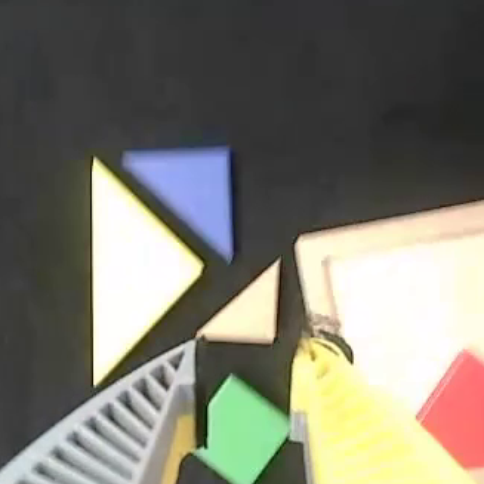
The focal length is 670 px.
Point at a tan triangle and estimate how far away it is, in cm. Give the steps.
Position in the image: (250, 311)
Edge pixels: (236, 296), (275, 339)
Span in the image = sqrt((275 - 236)**2 + (339 - 296)**2) = 58 px
Real span ~ 2.5 cm
Depth = focal length * real span / span in the image = 670 * 2.5 / 58 = 28.9 cm
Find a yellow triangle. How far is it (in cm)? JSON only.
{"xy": [133, 268], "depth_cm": 29.6}
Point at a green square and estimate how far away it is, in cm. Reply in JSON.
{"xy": [243, 431], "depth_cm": 29.0}
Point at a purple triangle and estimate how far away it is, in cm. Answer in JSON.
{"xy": [187, 188], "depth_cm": 29.8}
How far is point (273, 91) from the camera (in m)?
0.305
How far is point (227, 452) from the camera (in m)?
0.290
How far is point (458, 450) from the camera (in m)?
0.286
